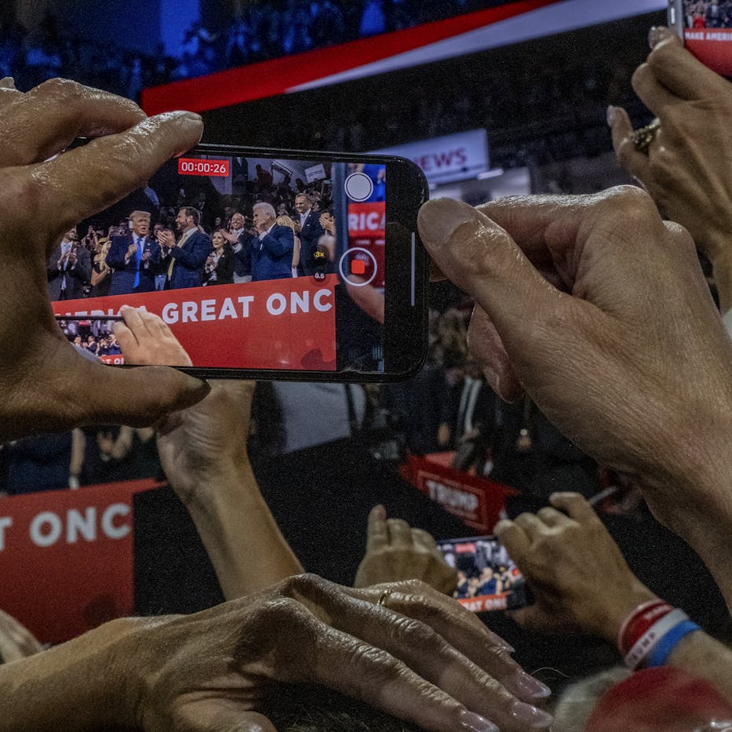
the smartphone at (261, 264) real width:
8 centimeters
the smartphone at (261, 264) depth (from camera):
47 centimeters
